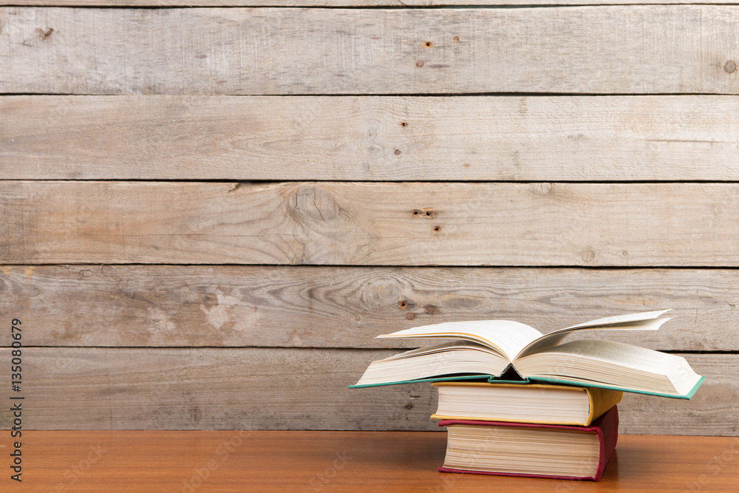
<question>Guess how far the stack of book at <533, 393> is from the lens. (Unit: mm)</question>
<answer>about 735 millimeters</answer>
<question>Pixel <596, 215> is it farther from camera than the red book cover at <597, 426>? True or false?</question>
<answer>true</answer>
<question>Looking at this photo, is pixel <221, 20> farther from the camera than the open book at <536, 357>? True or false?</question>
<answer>true</answer>
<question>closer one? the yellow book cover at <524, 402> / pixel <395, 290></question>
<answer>the yellow book cover at <524, 402></answer>
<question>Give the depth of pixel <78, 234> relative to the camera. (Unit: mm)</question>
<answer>about 941 millimeters</answer>
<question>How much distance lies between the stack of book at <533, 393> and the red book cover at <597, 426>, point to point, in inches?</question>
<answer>about 2.2 inches</answer>
